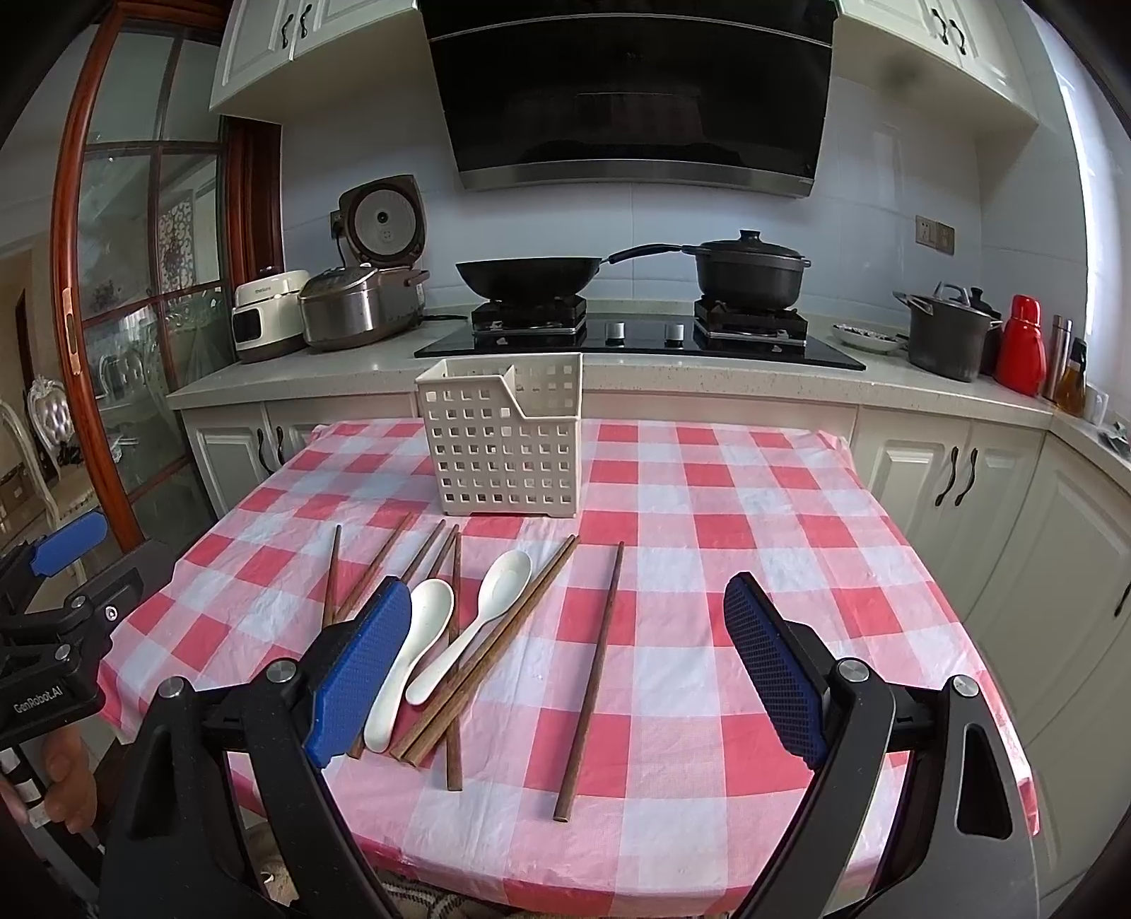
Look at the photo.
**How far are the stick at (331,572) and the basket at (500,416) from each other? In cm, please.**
21.4 centimeters.

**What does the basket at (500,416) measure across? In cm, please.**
14.4 centimeters.

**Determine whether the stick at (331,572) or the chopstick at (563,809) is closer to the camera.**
The chopstick.

